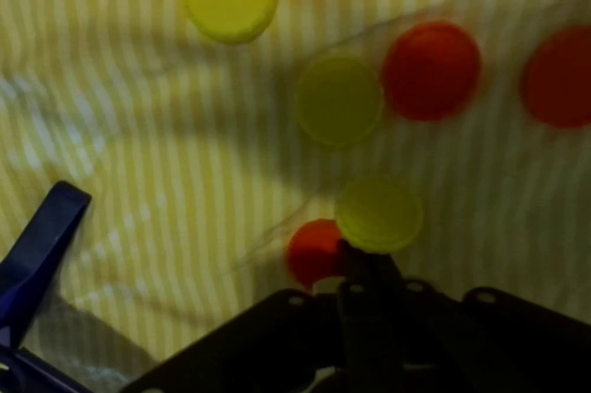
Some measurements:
Scanning the image left to right, which of the yellow disc at pixel (340, 92) or the orange circle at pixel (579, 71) would the arm reach last?
the orange circle
Is it wrong to say that the yellow disc at pixel (340, 92) sits left of the orange circle from the camera's point of view?
no
Scanning this photo from bottom to top, which of the red disc at pixel (314, 244) or the orange circle do you reach last?
the orange circle
If the image is revealed gradually from the bottom up, which of the red disc at pixel (314, 244) or the yellow disc at pixel (340, 92) appears first?
the red disc
